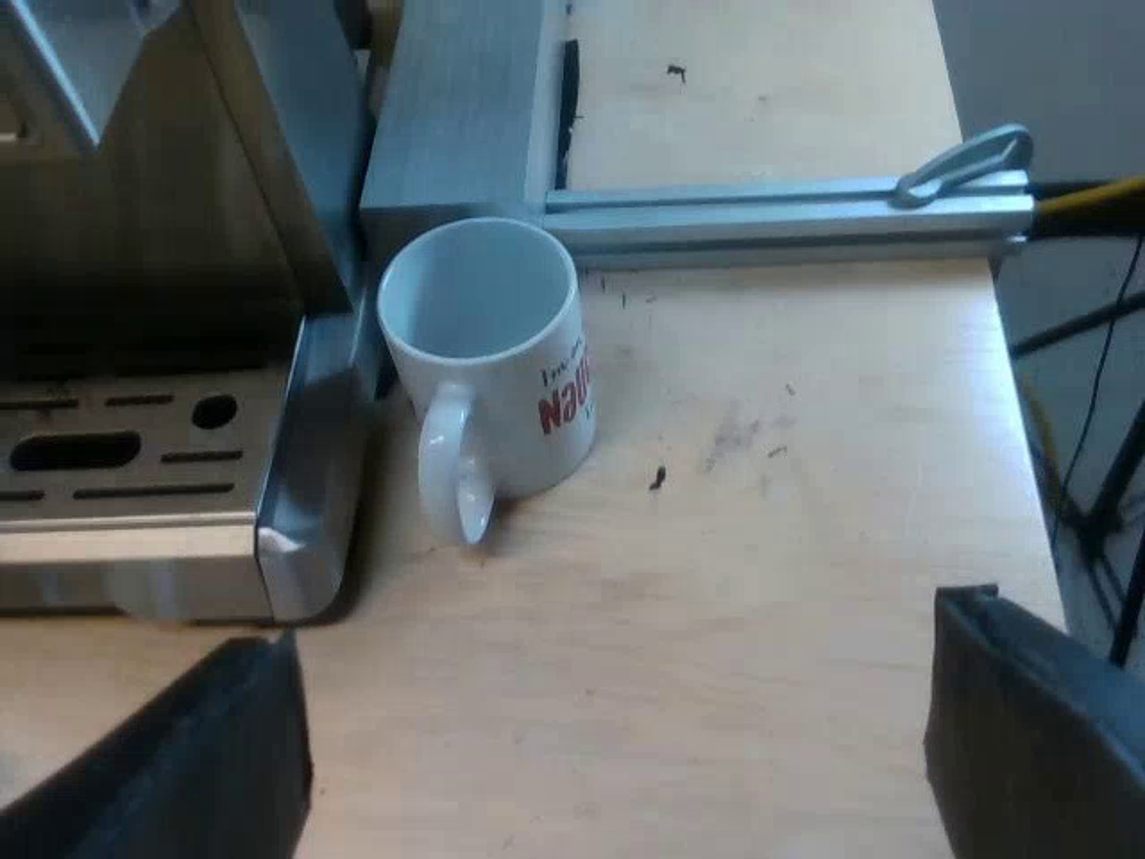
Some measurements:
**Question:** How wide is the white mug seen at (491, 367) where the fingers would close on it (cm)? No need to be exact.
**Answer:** 8 centimetres

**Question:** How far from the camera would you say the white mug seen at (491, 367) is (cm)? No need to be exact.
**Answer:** 42 centimetres

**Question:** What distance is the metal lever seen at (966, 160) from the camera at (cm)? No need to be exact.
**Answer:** 54 centimetres

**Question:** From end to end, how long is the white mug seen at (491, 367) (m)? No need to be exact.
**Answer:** 0.12 metres

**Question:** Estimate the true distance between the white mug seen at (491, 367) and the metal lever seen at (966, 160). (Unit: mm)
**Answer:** 273 millimetres

